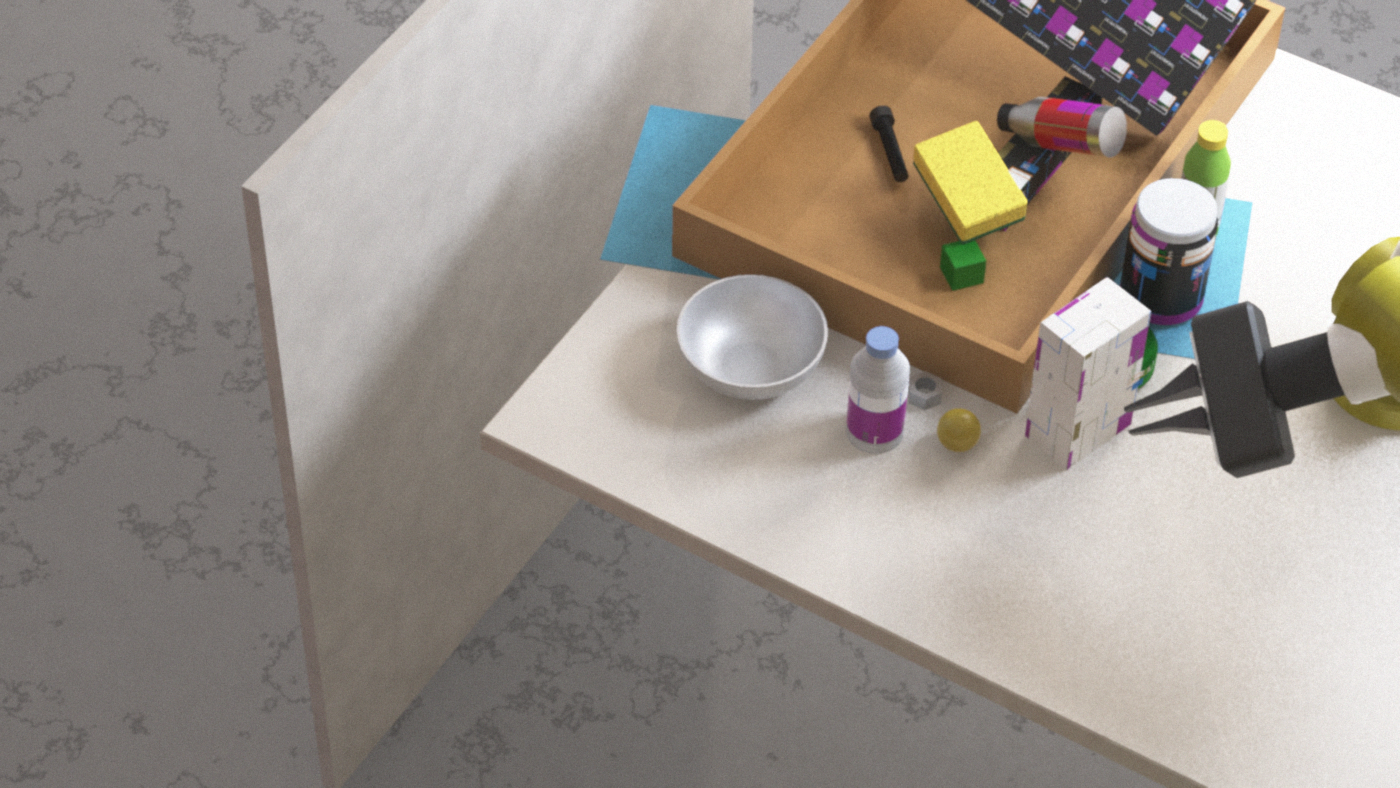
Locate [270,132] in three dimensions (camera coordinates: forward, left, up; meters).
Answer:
(4.565, 0.608, 0.370)

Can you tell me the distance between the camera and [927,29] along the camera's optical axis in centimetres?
353.3

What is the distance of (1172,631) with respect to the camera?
3005 mm

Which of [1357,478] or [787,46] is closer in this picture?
[1357,478]

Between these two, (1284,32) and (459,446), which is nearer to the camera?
(459,446)

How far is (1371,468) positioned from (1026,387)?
0.343 m

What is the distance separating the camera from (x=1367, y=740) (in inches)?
115.26

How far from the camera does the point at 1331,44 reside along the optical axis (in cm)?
471.1

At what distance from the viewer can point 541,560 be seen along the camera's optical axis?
407.0 centimetres

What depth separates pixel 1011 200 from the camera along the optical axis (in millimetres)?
3260

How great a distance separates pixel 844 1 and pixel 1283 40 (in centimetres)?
64.4

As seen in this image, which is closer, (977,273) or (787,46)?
(977,273)

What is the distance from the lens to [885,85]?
11.398ft

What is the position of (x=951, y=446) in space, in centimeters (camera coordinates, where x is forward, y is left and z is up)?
(312.2, -24.3, -5.1)

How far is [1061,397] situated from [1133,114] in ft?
1.437

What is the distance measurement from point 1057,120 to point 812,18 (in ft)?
4.825

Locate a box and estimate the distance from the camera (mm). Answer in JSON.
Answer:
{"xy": [1086, 372], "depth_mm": 3028}

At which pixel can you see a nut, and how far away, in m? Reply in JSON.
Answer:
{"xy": [925, 383], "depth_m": 3.192}

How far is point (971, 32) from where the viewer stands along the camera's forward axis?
353.0 centimetres
